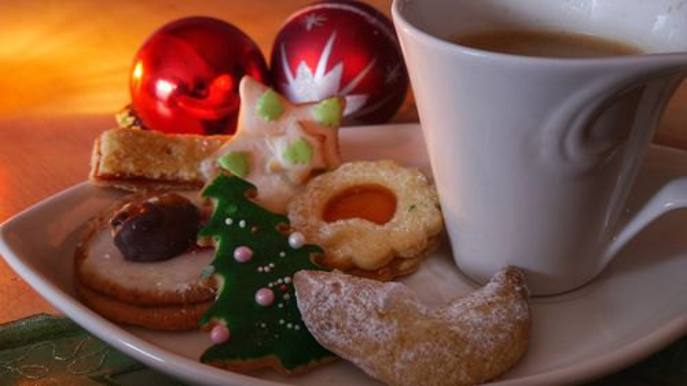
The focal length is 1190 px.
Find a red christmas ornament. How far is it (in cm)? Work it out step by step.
Position in the image: (193, 76)
Edges: (135, 111), (252, 40)
Apparent size = sqrt((252 - 135)^2 + (111 - 40)^2) = 137 px
Physical size: about 5.5 cm
Distance = focal length * physical size / apparent size = 1190 * 5.5 / 137 = 47.8 cm
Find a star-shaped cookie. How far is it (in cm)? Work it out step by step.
Position in the image: (279, 143)
Edges: (206, 176), (344, 107)
Apparent size = sqrt((344 - 206)^2 + (176 - 107)^2) = 154 px
Physical size: about 5.5 cm
Distance = focal length * physical size / apparent size = 1190 * 5.5 / 154 = 42.5 cm
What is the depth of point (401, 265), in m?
0.39
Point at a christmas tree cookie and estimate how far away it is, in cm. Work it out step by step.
Position in the image: (256, 283)
Edges: (239, 162), (275, 368)
Apparent size = sqrt((275 - 239)^2 + (368 - 162)^2) = 209 px
Physical size: about 6.4 cm
Distance = focal length * physical size / apparent size = 1190 * 6.4 / 209 = 36.4 cm
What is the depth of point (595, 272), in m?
0.38
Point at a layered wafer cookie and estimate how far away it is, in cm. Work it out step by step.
Position in the image: (150, 158)
Edges: (91, 161), (228, 138)
Apparent size = sqrt((228 - 91)^2 + (161 - 138)^2) = 139 px
Physical size: about 4.9 cm
Distance = focal length * physical size / apparent size = 1190 * 4.9 / 139 = 41.9 cm
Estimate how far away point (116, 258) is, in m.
0.38
